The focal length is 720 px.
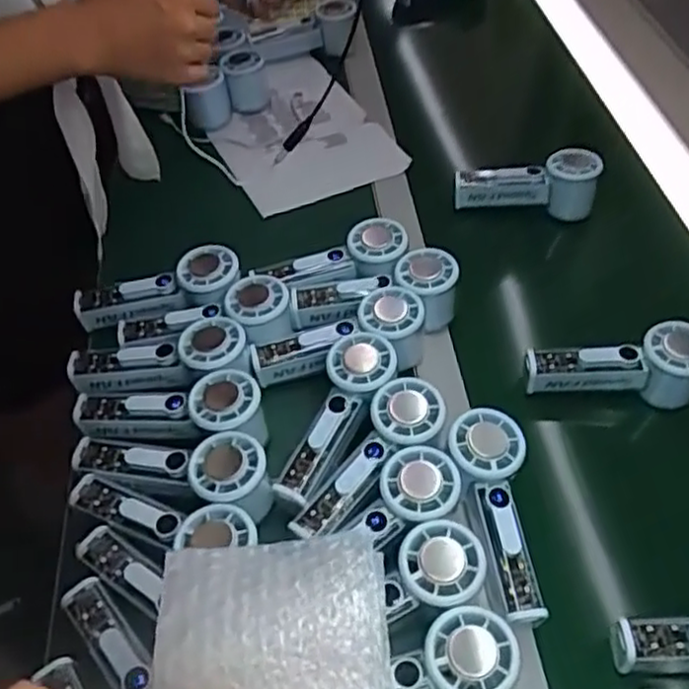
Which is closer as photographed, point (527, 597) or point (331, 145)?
point (527, 597)

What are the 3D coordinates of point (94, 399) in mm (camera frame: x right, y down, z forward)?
(-209, 46, 601)

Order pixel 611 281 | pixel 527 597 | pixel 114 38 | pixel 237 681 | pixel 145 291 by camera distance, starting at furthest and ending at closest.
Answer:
pixel 611 281, pixel 145 291, pixel 114 38, pixel 527 597, pixel 237 681

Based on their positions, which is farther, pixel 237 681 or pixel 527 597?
pixel 527 597

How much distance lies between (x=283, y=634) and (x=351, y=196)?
0.539 m

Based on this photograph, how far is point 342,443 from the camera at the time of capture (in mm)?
565

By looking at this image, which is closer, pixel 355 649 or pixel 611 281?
pixel 355 649

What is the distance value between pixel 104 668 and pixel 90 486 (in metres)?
0.138

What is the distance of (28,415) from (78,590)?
14.78 inches

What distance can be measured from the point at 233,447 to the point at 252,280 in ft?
0.588

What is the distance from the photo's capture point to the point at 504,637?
44.7 centimetres

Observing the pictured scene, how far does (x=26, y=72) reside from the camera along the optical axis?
21.01 inches

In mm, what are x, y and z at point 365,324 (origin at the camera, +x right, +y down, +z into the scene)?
(18, -17, 612)

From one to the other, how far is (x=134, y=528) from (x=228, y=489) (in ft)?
0.243

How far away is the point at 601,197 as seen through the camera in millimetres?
767

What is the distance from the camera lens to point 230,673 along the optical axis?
38.3 cm

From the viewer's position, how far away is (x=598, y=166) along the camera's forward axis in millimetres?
744

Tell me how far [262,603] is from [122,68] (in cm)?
39.1

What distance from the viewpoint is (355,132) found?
0.883 m

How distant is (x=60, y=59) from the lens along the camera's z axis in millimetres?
527

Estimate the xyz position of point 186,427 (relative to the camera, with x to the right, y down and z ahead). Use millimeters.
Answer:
(-127, 67, 576)

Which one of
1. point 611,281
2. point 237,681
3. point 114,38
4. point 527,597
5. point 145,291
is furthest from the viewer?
point 611,281

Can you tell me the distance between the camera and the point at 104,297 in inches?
26.32
